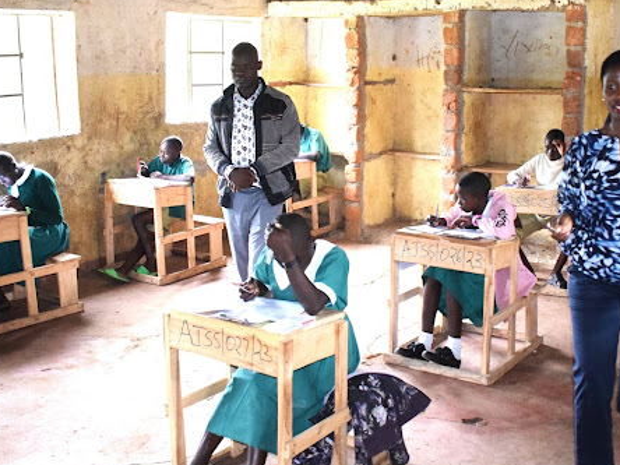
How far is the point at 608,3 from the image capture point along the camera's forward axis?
6.71 meters

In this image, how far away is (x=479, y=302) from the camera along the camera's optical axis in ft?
15.1

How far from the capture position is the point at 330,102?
8.79 meters

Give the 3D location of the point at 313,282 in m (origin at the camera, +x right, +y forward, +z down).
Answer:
(0.02, 3.24, 0.20)

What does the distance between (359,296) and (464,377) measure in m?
1.83

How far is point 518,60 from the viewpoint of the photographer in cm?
817

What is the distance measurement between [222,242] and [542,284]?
3.23 meters

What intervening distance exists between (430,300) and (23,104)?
398cm

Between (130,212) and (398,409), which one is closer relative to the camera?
(398,409)

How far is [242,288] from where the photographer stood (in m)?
3.37

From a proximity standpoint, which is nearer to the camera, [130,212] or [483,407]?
[483,407]

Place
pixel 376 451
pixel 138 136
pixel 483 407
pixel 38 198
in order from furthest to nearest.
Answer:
pixel 138 136 → pixel 38 198 → pixel 483 407 → pixel 376 451

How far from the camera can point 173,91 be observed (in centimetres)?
796

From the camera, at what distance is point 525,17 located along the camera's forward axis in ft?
26.3

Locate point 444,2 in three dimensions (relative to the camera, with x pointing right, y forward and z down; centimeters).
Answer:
(124, 712, -213)

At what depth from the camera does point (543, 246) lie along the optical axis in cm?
738

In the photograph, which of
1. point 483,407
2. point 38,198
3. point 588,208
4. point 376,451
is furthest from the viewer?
point 38,198

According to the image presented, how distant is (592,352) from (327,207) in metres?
6.17

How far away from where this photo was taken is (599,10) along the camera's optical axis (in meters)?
6.71

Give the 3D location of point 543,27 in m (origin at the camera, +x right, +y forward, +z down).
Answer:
(2.43, 7.96, -2.14)

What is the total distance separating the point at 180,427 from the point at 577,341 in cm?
166

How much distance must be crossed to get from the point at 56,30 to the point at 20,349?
2831 millimetres

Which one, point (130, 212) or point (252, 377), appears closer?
point (252, 377)
